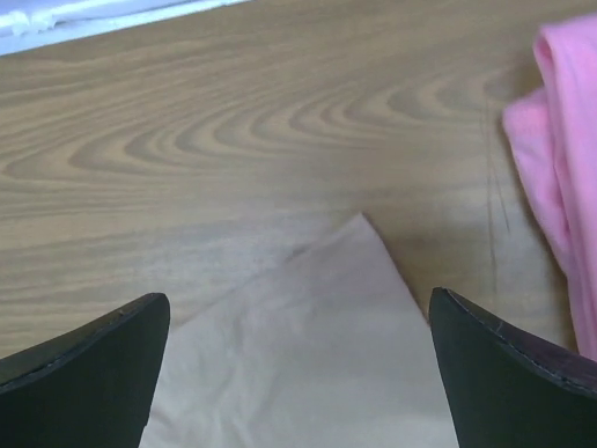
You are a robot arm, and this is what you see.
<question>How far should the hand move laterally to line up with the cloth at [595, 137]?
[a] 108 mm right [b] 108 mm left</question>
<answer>[a]</answer>
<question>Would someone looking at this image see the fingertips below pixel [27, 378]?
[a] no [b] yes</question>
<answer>[a]</answer>
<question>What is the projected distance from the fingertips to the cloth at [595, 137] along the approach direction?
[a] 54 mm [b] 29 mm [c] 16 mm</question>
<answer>[a]</answer>
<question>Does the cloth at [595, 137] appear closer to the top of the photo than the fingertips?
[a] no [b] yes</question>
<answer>[b]</answer>
